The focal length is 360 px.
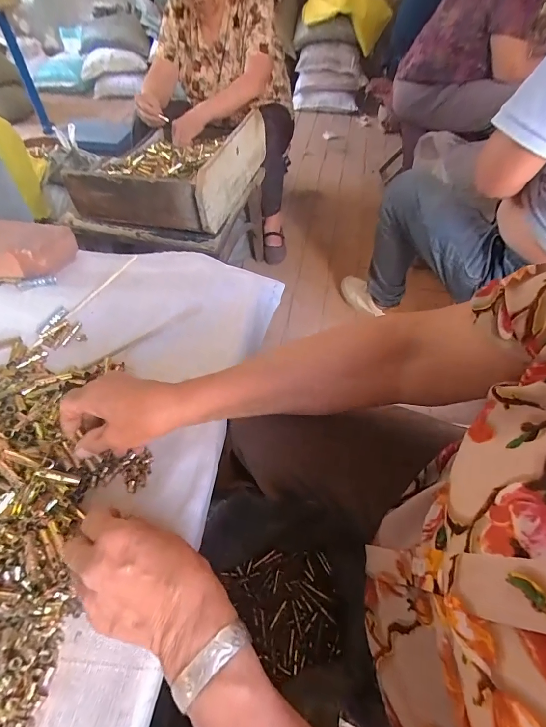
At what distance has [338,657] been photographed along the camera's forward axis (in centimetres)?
47.5

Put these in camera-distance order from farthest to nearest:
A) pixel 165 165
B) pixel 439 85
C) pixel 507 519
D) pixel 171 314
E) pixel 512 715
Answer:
pixel 439 85, pixel 165 165, pixel 171 314, pixel 507 519, pixel 512 715

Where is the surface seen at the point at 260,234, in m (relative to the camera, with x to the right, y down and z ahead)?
(-0.044, -0.468, 1.304)

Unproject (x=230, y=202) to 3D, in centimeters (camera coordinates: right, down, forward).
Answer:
(-10.6, -40.4, 90.0)

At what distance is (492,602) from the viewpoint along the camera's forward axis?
6.84 inches

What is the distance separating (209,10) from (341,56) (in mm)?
1462

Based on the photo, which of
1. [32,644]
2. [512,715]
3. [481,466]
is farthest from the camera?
[32,644]

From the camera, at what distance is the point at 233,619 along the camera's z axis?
23.8 cm

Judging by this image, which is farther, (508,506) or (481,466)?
(481,466)

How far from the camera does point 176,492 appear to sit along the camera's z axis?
1.179ft

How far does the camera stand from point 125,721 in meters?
0.26

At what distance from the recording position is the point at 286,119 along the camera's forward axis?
4.289ft

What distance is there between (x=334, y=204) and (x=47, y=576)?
1.53 meters

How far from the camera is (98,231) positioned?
89.5cm

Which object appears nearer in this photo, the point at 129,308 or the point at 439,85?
the point at 129,308

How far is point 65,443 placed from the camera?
37.2 centimetres

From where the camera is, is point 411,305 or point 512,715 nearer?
point 512,715

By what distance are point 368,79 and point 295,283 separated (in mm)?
1618

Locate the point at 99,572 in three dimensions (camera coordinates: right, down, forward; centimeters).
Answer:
(-11.7, 14.2, 24.4)

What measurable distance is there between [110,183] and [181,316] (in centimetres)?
55.9

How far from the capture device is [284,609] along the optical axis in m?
0.51

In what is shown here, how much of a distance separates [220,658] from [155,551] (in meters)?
0.08

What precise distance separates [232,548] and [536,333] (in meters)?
0.50
